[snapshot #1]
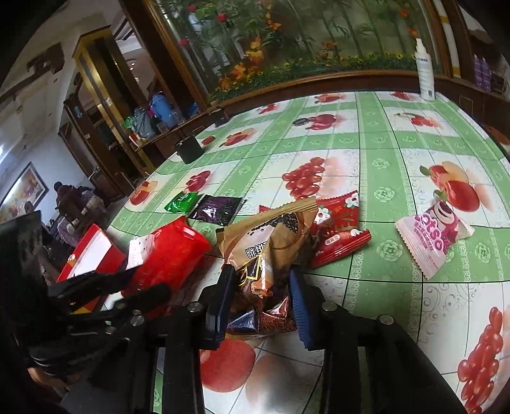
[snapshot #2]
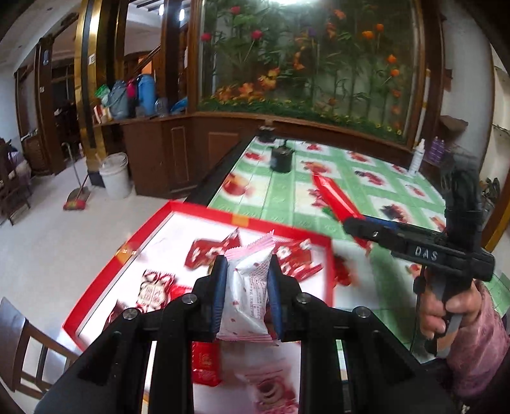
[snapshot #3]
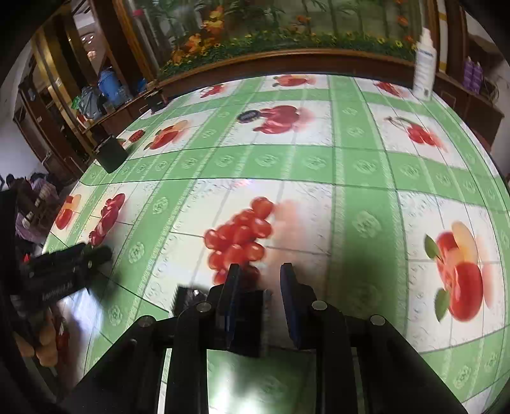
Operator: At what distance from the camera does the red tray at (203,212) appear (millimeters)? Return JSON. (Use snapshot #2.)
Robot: {"answer_mm": 296}
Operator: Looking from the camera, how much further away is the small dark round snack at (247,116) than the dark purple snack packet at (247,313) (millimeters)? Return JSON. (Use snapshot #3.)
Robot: {"answer_mm": 154}
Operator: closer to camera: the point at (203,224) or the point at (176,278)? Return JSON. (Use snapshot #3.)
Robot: {"answer": "point at (176,278)"}
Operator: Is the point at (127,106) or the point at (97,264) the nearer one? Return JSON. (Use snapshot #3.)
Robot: {"answer": "point at (97,264)"}
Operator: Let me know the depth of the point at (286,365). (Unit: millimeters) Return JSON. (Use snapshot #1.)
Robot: {"answer_mm": 103}
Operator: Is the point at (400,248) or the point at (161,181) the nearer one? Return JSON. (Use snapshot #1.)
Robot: {"answer": "point at (400,248)"}
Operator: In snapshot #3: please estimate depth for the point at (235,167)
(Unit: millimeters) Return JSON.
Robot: {"answer_mm": 201}
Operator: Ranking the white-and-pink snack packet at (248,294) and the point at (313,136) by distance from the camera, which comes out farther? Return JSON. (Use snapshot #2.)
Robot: {"answer": "point at (313,136)"}
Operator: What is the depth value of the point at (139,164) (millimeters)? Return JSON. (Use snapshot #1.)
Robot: {"answer_mm": 2006}
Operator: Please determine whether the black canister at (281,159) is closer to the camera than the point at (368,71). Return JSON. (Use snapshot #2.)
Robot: {"answer": true}
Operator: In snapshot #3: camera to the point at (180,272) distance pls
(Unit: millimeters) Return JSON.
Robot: {"answer_mm": 144}
